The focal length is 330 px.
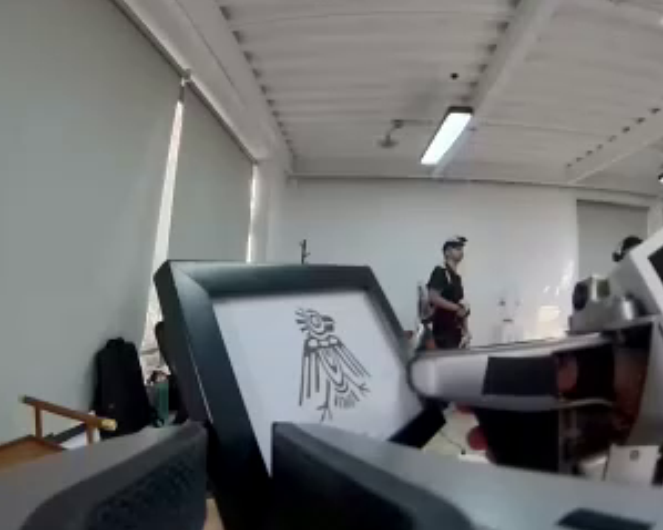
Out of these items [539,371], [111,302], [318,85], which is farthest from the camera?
[318,85]

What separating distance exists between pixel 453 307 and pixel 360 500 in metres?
3.622

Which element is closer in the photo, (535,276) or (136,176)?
(136,176)

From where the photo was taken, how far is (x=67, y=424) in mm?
1167

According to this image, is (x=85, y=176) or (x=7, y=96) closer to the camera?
(x=7, y=96)

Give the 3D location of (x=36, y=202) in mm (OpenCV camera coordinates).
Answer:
(-1113, -246, 949)

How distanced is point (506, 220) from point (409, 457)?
520.2cm

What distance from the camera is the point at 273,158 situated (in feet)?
13.055

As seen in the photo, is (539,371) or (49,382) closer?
(539,371)

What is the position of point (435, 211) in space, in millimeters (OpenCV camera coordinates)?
(1443, -719, 4664)

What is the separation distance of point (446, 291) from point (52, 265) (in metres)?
3.375

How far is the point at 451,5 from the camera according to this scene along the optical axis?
1.927 metres

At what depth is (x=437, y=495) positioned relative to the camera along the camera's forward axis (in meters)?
0.070

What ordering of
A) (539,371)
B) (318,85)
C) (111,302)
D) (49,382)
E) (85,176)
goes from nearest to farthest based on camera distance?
(539,371)
(49,382)
(85,176)
(111,302)
(318,85)

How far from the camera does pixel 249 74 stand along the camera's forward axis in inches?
100.74

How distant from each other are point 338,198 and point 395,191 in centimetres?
80.3

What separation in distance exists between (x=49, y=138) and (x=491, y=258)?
4.896 meters

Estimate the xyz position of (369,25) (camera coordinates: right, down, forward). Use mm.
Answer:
(349, -1701, 2151)

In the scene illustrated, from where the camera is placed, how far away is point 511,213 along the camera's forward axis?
4.638 m

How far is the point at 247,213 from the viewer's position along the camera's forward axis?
3652mm

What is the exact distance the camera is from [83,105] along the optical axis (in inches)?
44.71

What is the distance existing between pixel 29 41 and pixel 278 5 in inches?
64.70

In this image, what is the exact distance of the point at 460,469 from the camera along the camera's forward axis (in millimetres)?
77
